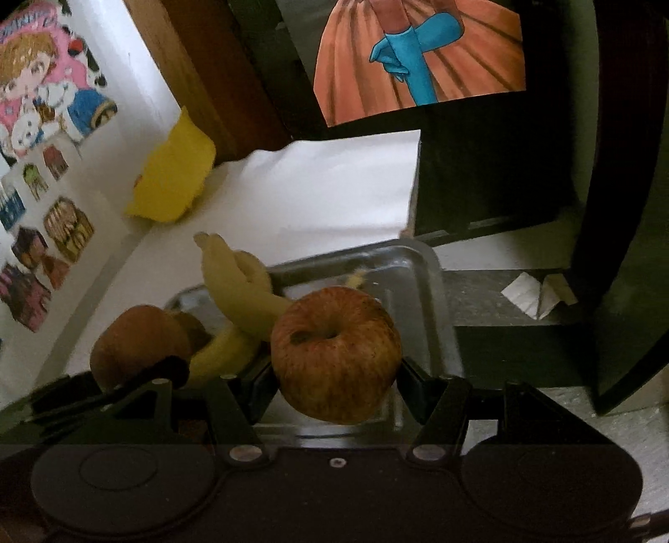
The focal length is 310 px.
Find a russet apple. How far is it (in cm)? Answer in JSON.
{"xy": [335, 342], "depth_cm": 11.5}
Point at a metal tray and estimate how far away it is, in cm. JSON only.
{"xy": [402, 272], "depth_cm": 25.9}
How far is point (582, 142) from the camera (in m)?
0.646
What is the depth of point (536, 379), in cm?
69.6
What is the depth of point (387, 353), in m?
0.116
